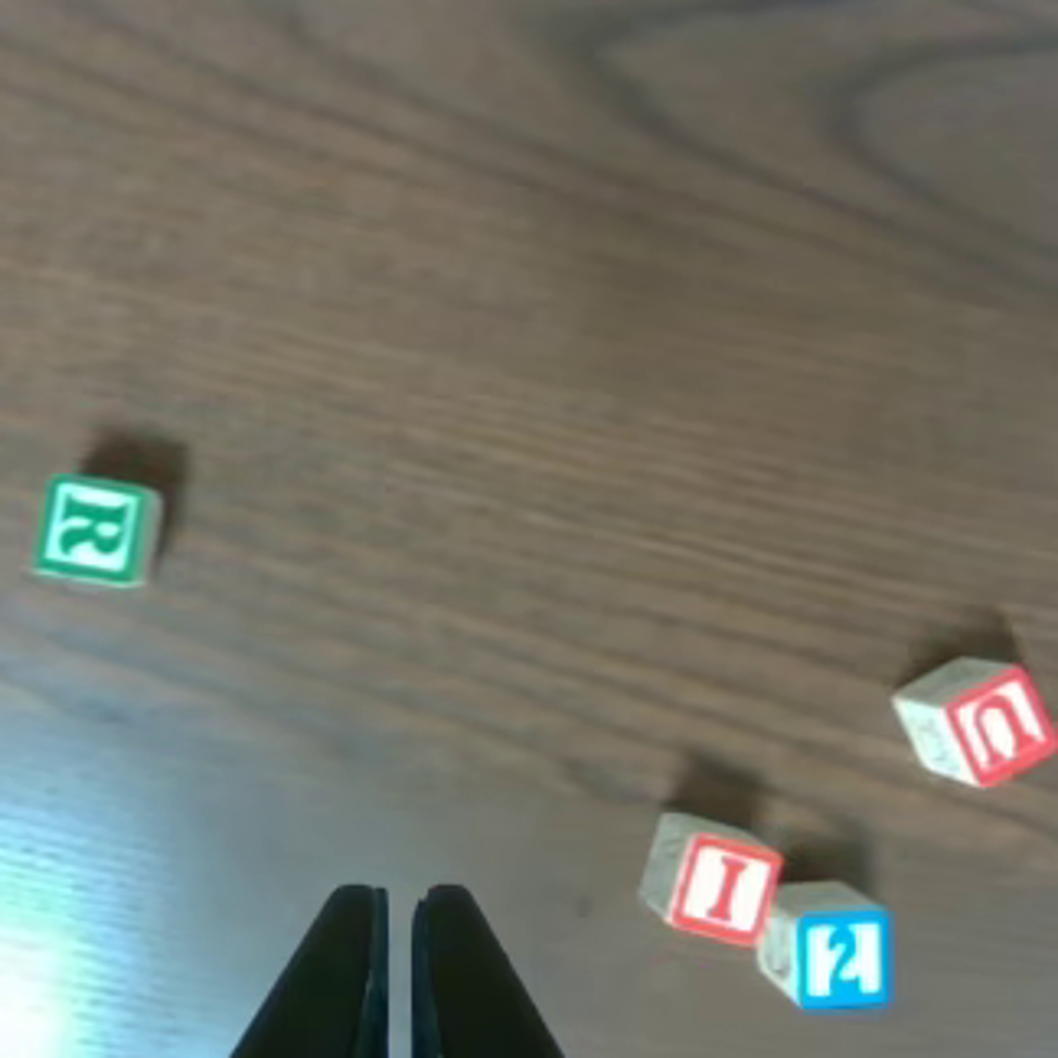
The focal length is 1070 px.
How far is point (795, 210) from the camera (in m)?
0.358
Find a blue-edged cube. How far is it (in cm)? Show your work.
Position in the image: (824, 955)
Endpoints: (762, 946), (893, 946)
Apparent span = 893 - 762 = 131 px
True span: about 3.9 cm
Distance from the camera = focal length * true span / apparent span = 1070 * 3.9 / 131 = 31.9 cm
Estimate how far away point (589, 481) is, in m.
0.354
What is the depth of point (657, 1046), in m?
0.357
